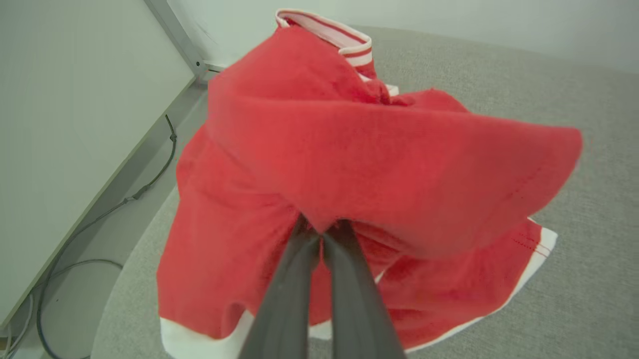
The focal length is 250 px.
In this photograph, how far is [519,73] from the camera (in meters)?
0.24

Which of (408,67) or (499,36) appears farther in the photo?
(499,36)

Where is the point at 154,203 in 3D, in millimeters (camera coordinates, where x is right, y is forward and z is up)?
(-437, 646, -82)

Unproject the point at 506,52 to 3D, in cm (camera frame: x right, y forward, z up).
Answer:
(20.9, 25.8, 13.2)

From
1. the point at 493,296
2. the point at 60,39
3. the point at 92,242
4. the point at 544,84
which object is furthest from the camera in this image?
the point at 92,242

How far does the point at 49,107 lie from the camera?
1.516 feet

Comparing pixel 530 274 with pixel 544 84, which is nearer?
pixel 530 274

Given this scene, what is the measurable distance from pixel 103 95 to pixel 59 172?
198 mm

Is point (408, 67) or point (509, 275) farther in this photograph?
point (408, 67)

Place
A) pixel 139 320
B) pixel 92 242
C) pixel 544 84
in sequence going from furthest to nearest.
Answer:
pixel 92 242, pixel 544 84, pixel 139 320

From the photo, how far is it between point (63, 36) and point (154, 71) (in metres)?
0.20

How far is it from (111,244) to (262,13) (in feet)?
2.21

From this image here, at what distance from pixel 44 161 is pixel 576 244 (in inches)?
32.18

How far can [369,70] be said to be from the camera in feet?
0.66

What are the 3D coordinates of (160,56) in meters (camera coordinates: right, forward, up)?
(-0.421, 0.645, 0.315)

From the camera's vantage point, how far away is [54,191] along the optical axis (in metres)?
0.51

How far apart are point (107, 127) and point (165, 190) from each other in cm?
20.5

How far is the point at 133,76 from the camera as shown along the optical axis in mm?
598

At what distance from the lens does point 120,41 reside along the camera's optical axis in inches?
21.37

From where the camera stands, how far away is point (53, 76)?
0.45 m

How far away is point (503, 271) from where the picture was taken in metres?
0.14

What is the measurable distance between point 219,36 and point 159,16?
149mm

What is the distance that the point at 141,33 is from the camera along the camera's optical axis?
578 millimetres
